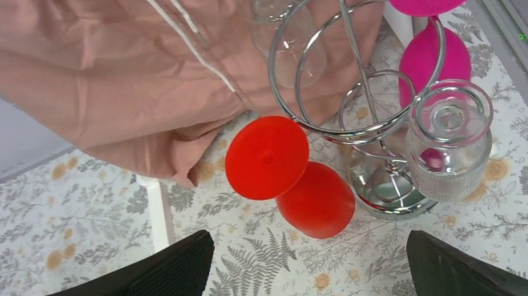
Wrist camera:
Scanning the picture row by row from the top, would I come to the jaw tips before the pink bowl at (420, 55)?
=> No.
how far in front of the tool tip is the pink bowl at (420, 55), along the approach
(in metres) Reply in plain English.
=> The pink bowl at (420, 55) lies ahead of the gripper tips, along the gripper axis, by 0.251m.
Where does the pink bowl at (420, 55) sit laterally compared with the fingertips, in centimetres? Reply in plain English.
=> In the left-right direction, the pink bowl at (420, 55) is displaced from the claw by 11.0cm to the right.
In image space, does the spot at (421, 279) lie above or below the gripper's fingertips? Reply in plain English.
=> The spot at (421, 279) appears below the gripper's fingertips in the picture.
